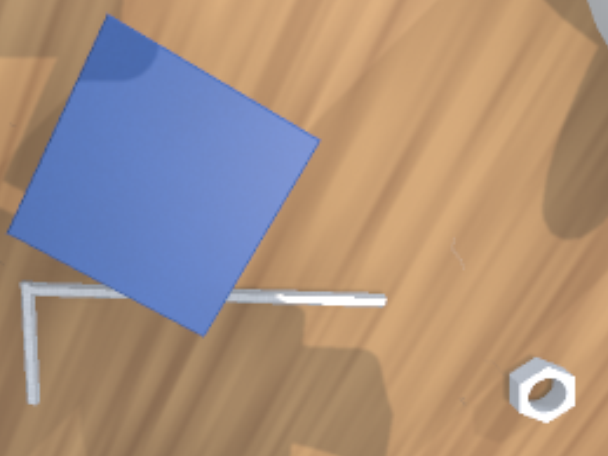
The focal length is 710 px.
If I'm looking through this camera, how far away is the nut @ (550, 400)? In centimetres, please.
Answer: About 18 cm
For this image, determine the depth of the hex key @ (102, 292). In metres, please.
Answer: About 0.16 m
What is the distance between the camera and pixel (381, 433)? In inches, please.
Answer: About 7 in
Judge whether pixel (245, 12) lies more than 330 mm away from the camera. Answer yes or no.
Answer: No
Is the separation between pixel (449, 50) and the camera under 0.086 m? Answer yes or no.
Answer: No
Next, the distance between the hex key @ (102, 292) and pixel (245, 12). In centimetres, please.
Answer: About 7 cm
